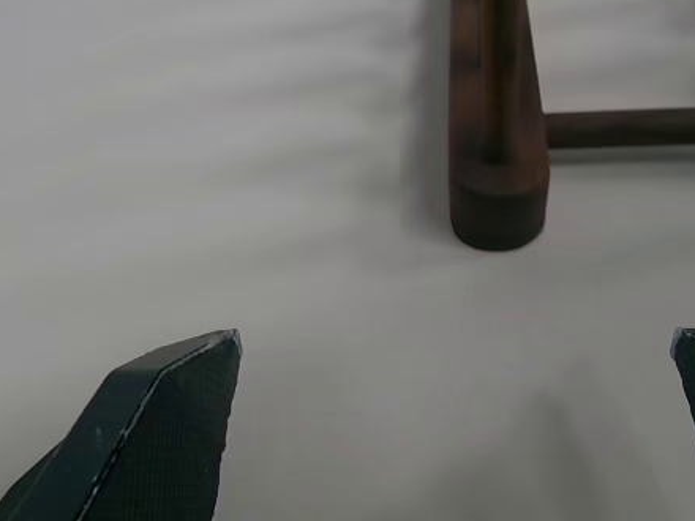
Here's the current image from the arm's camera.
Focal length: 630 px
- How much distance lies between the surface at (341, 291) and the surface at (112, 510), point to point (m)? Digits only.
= 0.088
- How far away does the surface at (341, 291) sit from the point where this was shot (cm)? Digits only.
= 14.6
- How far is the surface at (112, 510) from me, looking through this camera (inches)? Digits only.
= 2.4
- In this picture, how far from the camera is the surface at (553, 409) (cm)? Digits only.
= 11.7
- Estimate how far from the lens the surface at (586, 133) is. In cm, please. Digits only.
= 15.7
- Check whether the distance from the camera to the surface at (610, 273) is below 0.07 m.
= No.
